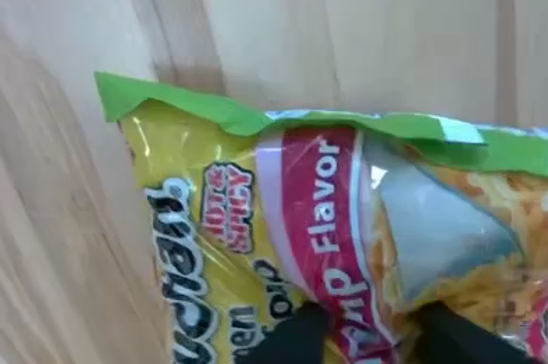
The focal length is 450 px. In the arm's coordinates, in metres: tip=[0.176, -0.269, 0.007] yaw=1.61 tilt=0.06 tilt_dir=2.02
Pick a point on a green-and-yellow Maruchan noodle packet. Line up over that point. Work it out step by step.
Green-and-yellow Maruchan noodle packet: pixel (228, 227)
Spot straight below the gripper: (370, 322)
Error right in the image ≈ -0.031 m
Error up in the image ≈ 0.027 m
Image right, in the arm's axes = (cos(yaw), sin(yaw)) = (cos(1.61), sin(1.61)) = (-0.039, 0.999)
Image up, in the arm's axes = (-sin(yaw), cos(yaw)) = (-0.999, -0.039)
Move = error right × image right + error up × image up = -0.031 × (-0.039, 0.999) + 0.027 × (-0.999, -0.039) = (-0.026, -0.032) m
Goal = tip + move = (0.176, -0.269) + (-0.026, -0.032) = (0.150, -0.301) m
Distance to move = √((-0.026)² + (-0.032)²) = 0.041 m
Lined up before the move (within 0.02 m)? 0.041 ≥ 0.02, so no
